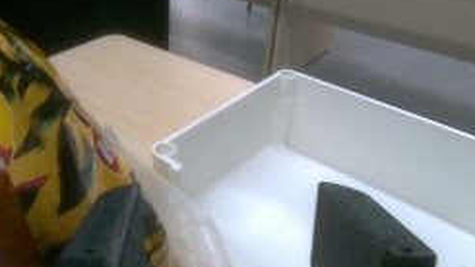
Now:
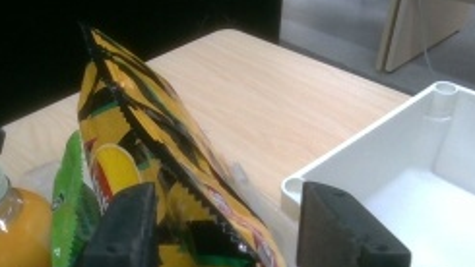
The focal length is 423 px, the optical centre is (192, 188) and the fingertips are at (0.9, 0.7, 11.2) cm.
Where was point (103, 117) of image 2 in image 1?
out of view
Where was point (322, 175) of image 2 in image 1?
[188, 142]
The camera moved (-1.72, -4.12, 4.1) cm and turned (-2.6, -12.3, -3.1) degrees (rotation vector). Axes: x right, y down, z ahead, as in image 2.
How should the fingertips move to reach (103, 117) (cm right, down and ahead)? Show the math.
In image 1: out of view, so can't triangulate
Depth ~ 17.4 cm
Right of the camera = (x - centre x) * depth / focal length = (103 - 192) * 17.4 / 423 = -3.7 cm
Down from the camera = (y - centre y) * depth / focal length = (117 - 188) * 17.4 / 423 = -2.9 cm
From the fingertips = (right, down, depth) - fingertips = (-3.7, -2.9, 17.4) - (0.9, 0.7, 11.2) = (-4.6, -3.6, 6.2) cm
Is that point where the fingertips would close? no
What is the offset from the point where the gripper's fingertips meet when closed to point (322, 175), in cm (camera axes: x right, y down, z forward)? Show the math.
In image 1: (188, 142)
Lens distortion: small
Corrected for the turn = (188, 142) rotated by (2.6, 12.3, 3.1) degrees = (283, 124)
Parallax in y = 124 - 175 = -51 px
Pixels from centre = 124 - 188 = -64 px
Depth = (focal length * move down - pixels from centre * move ahead) / parallax = (423 * (-4.12) - (-64) * 4.1) / (-51) = (-1742.76 - (-262.4)) / (-51) = -1480.36 / (-51) = 29.0 cm
Right of the camera = (x - centre x) * depth / focal length = (322 - 192) * 29.0 / 423 = 8.9 cm
Down from the camera = (y - centre y) * depth / focal length = (175 - 188) * 29.0 / 423 = -0.9 cm
From the fingertips = (right, down, depth) - fingertips = (8.9, -0.9, 29.0) - (0.9, 0.7, 11.2) = (8.0, -1.6, 17.8) cm
Is that point where the fingertips would close? no
